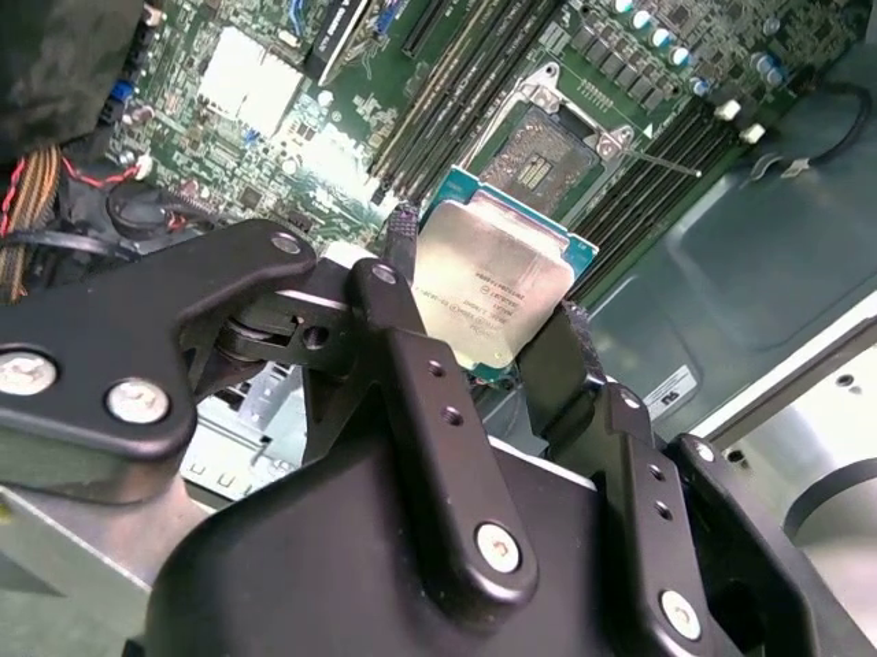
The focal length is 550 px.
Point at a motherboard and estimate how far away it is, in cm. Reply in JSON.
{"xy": [309, 115], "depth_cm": 30.8}
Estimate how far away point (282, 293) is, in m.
0.098
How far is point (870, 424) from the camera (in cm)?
36.1
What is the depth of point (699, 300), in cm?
28.4
